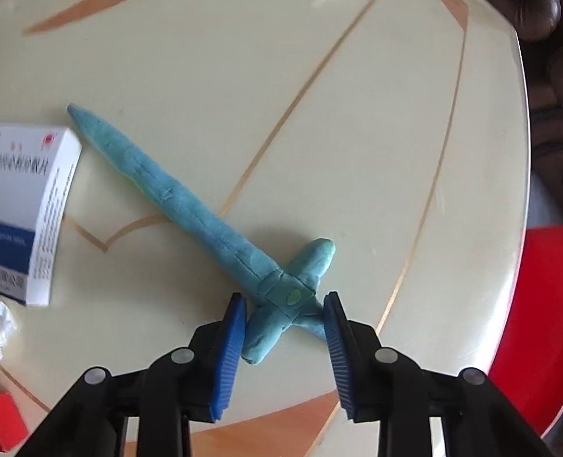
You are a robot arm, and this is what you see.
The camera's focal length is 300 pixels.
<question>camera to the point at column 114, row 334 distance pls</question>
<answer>Looks like 11.7cm.</answer>
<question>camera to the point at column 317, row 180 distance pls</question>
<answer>Looks like 15.3cm.</answer>
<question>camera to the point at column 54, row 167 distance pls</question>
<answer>Looks like 10.4cm.</answer>
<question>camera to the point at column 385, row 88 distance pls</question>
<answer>Looks like 17.7cm.</answer>
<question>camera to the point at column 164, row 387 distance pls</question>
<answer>Looks like 6.2cm.</answer>
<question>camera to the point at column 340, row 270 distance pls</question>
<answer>Looks like 14.8cm.</answer>
